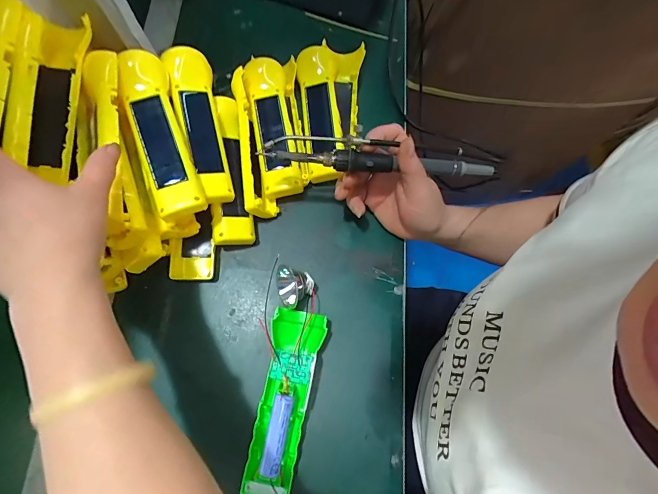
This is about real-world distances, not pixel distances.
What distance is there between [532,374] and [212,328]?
11.13 inches

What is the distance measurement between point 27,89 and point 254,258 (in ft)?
0.783

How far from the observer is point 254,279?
1.225 ft

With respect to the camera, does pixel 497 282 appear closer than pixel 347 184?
Yes

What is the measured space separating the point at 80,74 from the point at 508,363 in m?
0.420

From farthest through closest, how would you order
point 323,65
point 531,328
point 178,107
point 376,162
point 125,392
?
point 323,65 > point 178,107 > point 376,162 > point 531,328 > point 125,392

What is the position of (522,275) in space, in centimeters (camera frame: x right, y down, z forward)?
(15.0, 2.2, 27.3)

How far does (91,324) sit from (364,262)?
25.0 cm

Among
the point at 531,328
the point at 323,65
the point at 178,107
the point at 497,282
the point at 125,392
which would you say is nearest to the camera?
the point at 125,392

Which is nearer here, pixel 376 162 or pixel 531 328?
pixel 531 328

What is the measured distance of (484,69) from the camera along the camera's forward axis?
0.697 metres

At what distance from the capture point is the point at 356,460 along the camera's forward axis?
33.5 cm

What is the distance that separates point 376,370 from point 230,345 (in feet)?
0.492

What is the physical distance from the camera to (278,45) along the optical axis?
0.563 meters

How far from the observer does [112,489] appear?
16.7 cm

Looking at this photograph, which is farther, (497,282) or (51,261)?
(497,282)

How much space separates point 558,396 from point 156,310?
350 mm

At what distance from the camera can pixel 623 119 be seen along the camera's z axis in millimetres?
818

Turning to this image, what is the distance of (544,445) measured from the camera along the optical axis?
192mm

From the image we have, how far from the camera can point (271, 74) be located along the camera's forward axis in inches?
16.62

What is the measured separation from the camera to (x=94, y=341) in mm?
200

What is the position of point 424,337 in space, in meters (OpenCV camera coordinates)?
(0.128, 0.121, 0.472)

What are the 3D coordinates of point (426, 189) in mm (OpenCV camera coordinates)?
(88, -52, 318)
